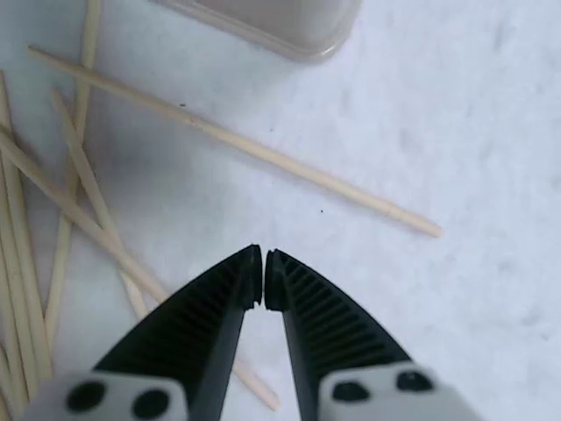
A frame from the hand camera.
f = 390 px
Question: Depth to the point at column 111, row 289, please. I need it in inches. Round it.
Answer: Its depth is about 7 inches.

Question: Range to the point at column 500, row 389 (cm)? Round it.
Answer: That's 18 centimeters.

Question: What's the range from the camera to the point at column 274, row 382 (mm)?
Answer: Depth: 183 millimeters.

